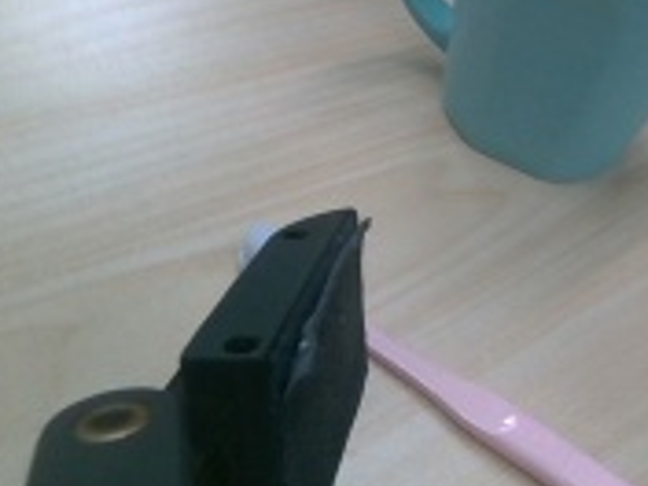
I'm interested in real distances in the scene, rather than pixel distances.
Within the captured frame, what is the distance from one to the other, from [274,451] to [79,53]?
0.227m

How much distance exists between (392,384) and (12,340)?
0.091m

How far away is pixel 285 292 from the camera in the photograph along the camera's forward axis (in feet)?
0.270

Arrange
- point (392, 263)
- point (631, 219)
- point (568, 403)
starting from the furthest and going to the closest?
point (631, 219) → point (392, 263) → point (568, 403)

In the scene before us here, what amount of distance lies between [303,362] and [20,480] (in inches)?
5.13

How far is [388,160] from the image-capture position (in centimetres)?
26.2

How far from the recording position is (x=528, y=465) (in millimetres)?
196

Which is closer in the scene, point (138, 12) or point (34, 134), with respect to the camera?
point (34, 134)

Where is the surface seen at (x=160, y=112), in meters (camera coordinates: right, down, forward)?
(-0.049, -0.041, 0.262)

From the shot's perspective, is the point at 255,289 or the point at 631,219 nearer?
the point at 255,289

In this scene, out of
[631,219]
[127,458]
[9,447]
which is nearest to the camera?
[127,458]

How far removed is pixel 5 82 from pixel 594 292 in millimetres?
189

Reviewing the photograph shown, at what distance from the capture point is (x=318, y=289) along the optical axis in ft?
0.282

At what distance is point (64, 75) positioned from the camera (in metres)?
0.266

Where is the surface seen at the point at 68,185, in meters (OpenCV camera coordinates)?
(-0.069, -0.016, 0.238)

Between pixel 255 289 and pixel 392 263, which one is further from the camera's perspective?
pixel 392 263

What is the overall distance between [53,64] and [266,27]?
7.2 centimetres

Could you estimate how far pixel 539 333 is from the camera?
0.226 metres

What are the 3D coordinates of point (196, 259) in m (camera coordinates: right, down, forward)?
(-0.033, 0.004, 0.228)

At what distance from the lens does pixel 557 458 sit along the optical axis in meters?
0.196

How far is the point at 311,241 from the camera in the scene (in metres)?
0.094

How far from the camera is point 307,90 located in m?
0.278

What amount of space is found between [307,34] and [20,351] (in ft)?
0.497
